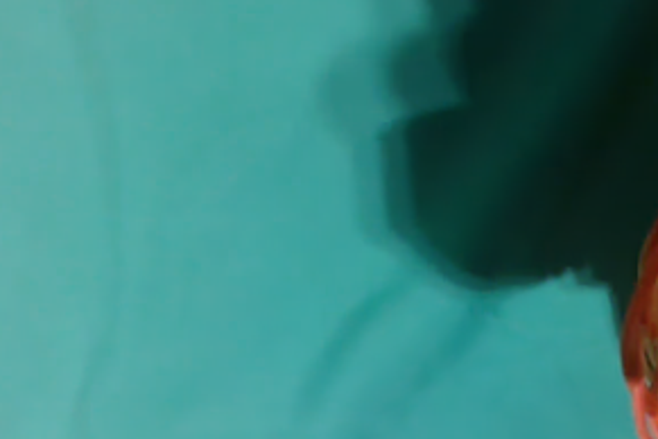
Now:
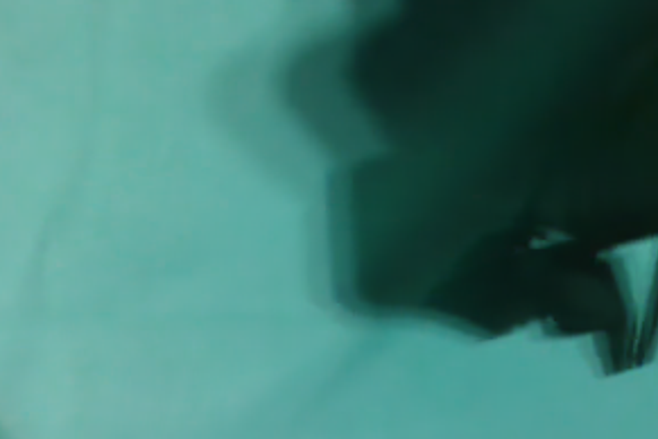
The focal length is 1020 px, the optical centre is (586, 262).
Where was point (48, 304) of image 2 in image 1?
[86, 434]
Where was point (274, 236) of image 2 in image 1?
[259, 370]
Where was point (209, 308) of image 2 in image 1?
[212, 430]
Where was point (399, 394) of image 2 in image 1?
out of view
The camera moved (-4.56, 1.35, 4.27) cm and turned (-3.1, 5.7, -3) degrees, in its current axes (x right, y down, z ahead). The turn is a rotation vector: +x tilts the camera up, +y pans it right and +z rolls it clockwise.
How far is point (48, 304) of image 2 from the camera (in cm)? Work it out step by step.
In image 1: (86, 434)
Lens distortion: small
Without the rotation = (86, 434) rotated by (3.1, -5.7, 3) degrees = (-50, 355)
Parallax in x = -50 - 48 = -98 px
Pixels from centre = -50 - 586 = -636 px
Depth = (focal length * move right - pixels from centre * move ahead) / parallax = (1020 * (-4.56) - (-636) * 4.27) / (-98) = (-4651.2 - (-2715.72)) / (-98) = -1935.48 / (-98) = 19.7 cm
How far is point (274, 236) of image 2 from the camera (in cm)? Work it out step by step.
In image 1: (259, 370)
Lens distortion: small
Without the rotation = (259, 370) rotated by (3.1, -5.7, 3) degrees = (141, 297)
Parallax in x = 141 - 274 = -133 px
Pixels from centre = 141 - 586 = -445 px
Depth = (focal length * move right - pixels from centre * move ahead) / parallax = (1020 * (-4.56) - (-445) * 4.27) / (-133) = (-4651.2 - (-1900.15)) / (-133) = -2751.05 / (-133) = 20.7 cm
